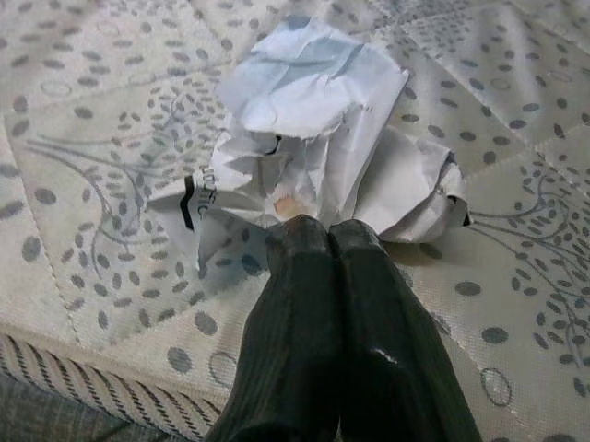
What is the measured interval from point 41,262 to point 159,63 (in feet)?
0.315

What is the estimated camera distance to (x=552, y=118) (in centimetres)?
17.6

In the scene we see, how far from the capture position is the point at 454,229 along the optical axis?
133mm

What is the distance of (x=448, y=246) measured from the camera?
12.9 centimetres

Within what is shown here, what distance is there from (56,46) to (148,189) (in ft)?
0.284

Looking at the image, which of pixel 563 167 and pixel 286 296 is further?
pixel 563 167

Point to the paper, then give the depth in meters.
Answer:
[313,138], 0.114 meters

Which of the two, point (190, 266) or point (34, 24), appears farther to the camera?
point (34, 24)

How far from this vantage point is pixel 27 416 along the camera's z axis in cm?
9.6

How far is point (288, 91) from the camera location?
125 millimetres

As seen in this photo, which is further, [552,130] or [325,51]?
[552,130]

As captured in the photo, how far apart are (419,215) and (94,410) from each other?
107mm

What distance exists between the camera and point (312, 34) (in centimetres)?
12.8

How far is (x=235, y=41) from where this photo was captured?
0.174 m

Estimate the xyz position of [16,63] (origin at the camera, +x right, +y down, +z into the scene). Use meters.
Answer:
(-0.111, -0.062, 0.149)

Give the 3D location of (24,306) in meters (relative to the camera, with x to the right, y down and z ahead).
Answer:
(-0.075, 0.024, 0.104)

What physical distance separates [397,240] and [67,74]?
14.4 centimetres

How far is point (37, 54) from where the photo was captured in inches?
6.05
